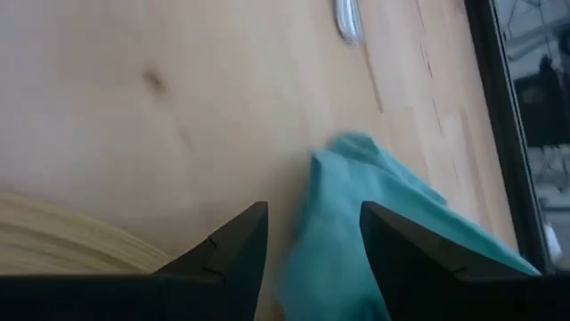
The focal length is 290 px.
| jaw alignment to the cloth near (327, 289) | Right by 0.6 centimetres, down by 3.7 centimetres |
